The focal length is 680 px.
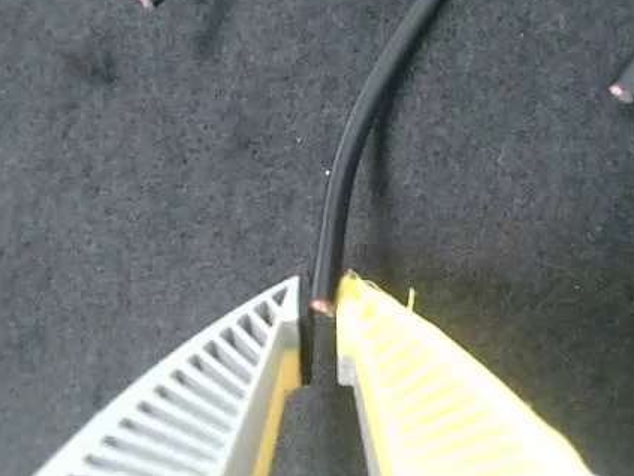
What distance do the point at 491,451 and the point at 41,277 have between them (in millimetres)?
107

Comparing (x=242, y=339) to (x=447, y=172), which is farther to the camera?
(x=447, y=172)

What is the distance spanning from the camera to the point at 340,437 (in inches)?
5.49

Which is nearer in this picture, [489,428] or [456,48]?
[489,428]

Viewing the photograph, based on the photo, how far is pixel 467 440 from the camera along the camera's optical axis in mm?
89

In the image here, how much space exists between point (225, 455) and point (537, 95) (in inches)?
3.74

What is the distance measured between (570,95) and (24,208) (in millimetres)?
121

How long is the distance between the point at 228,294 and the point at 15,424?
0.053 metres

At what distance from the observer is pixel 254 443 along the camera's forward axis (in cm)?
9.8

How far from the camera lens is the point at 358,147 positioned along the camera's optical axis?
0.468 feet

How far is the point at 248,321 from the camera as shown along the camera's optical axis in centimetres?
11.5

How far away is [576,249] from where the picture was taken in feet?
0.442

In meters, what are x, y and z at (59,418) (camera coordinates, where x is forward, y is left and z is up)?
(0.149, 0.054, -0.038)

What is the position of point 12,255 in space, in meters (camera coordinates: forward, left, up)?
(0.155, 0.067, -0.004)

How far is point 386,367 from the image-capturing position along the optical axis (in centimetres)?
10.6

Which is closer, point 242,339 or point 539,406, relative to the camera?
point 242,339

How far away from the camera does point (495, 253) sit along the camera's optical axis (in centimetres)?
13.7

